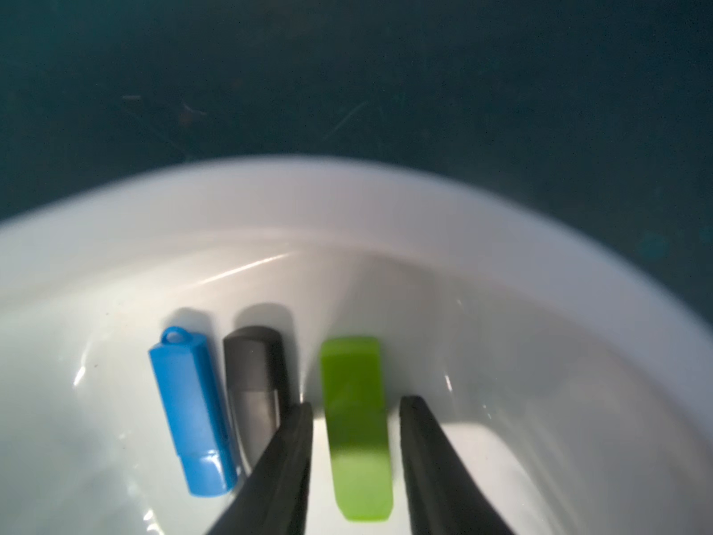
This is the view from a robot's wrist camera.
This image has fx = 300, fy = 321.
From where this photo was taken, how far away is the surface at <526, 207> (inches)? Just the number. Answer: 3.4
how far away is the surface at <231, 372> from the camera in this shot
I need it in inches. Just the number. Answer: 3.6
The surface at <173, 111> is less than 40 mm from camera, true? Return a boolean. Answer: false
